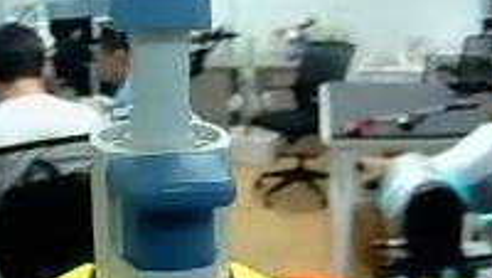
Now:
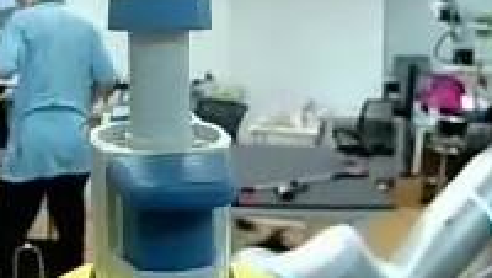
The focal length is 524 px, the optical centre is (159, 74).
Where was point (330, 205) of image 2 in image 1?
[448, 133]
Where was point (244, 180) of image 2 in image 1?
[361, 116]
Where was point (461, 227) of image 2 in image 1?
out of view
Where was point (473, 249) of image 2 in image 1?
out of view
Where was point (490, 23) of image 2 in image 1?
out of view
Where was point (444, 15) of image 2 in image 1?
out of view
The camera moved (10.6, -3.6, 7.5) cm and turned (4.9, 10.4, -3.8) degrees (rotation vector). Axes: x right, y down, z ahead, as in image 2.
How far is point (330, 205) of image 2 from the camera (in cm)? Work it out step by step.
Match in image 1: (448, 133)
Lens distortion: too large to triangulate
Depth by eye ≈ 172.9 cm
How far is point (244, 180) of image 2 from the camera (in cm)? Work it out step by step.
Match in image 1: (361, 116)
Lens distortion: too large to triangulate
Depth by eye ≈ 204.8 cm
